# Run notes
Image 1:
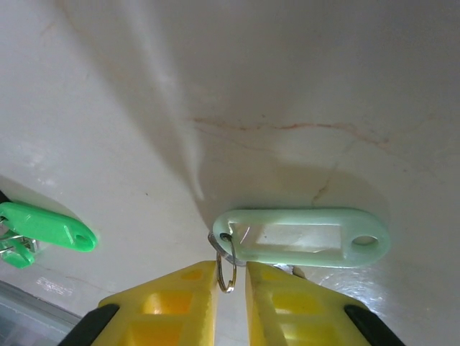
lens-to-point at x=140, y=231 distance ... 11 centimetres
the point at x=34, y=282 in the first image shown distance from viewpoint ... 20 centimetres
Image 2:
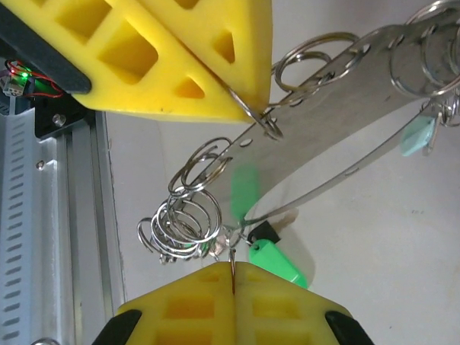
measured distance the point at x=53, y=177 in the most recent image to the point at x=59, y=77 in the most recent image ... 28 centimetres
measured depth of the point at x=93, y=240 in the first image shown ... 12 centimetres
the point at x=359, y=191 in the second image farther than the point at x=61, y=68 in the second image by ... 15 centimetres
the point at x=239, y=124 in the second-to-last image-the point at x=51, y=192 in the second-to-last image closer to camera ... The point at x=239, y=124 in the second-to-last image
